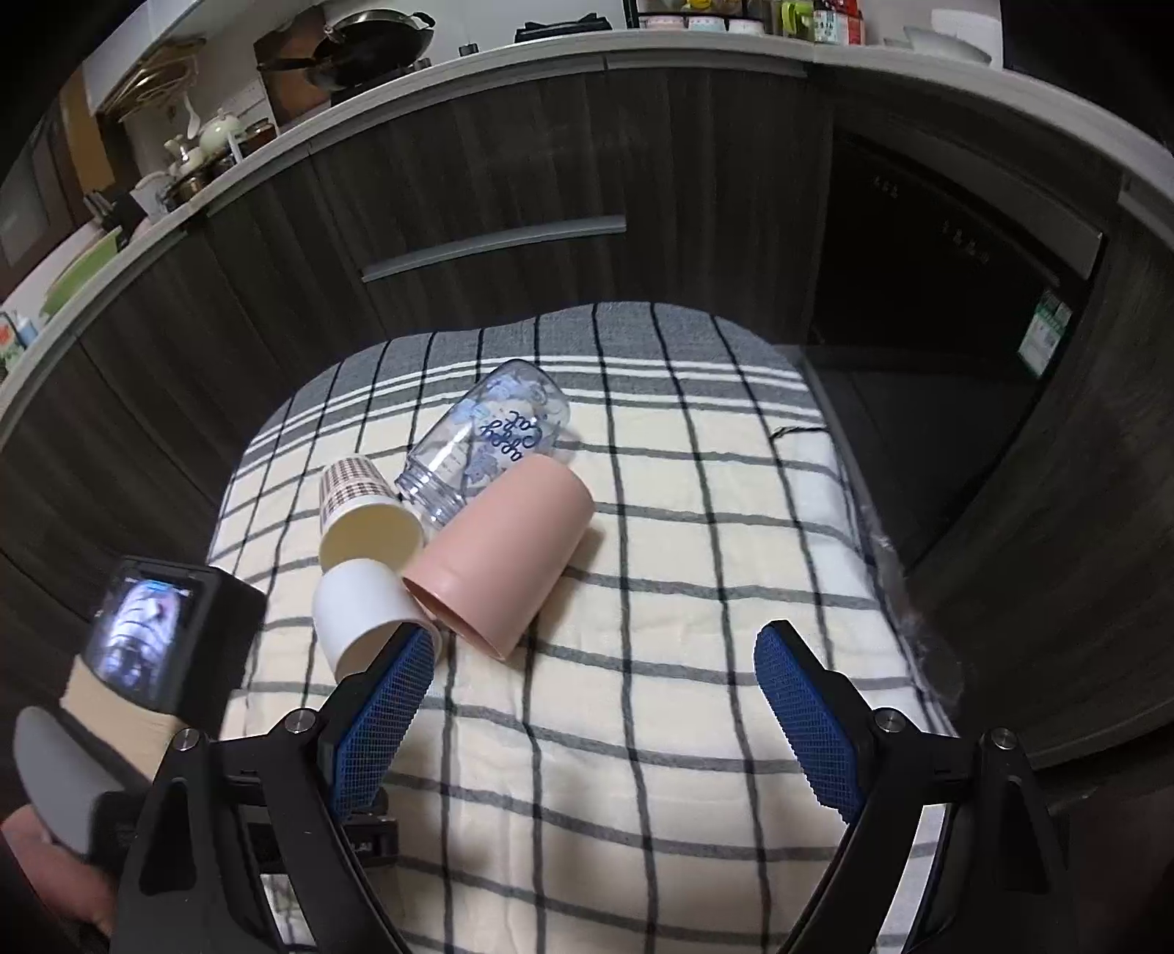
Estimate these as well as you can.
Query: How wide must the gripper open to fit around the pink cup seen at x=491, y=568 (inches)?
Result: Approx. 2.5 in
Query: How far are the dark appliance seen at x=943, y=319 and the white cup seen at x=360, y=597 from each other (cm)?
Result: Approx. 65.5 cm
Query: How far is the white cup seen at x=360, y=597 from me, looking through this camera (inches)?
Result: Approx. 8.4 in
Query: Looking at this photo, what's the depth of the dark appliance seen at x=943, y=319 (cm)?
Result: Approx. 40.5 cm
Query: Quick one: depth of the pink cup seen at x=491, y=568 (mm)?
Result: Approx. 216 mm
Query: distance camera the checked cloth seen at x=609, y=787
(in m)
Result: Approx. 0.201 m
